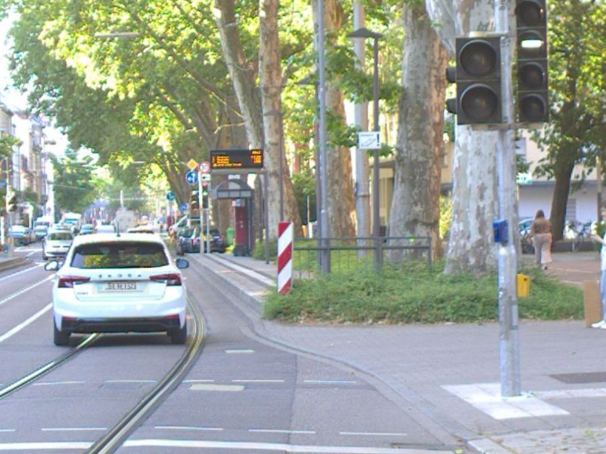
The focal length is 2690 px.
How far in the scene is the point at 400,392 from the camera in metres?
24.7

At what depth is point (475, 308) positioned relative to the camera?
36.4 metres

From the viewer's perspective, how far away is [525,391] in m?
23.3

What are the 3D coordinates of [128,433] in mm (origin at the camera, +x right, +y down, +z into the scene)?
(-1271, 1499, 19568)

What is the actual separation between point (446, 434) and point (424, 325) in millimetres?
15537

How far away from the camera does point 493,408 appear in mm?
22482

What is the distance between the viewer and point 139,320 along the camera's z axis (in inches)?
1314

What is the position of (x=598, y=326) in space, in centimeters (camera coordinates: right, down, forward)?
(380, 127, 3484)

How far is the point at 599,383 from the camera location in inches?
973

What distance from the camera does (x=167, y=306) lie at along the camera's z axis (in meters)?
33.4

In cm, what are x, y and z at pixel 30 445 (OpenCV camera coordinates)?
(-188, 150, 1848)

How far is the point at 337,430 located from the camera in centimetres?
2027

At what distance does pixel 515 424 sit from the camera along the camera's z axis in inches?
819
